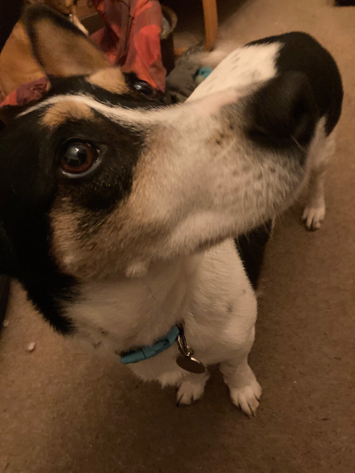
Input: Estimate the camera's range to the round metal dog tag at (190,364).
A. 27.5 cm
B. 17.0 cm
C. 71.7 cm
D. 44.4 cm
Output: D
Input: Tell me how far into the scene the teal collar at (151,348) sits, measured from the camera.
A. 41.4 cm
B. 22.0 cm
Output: A
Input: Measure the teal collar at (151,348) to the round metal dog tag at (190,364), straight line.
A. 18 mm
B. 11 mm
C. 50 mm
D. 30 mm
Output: C
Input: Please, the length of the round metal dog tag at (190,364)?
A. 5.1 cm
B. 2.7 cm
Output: B
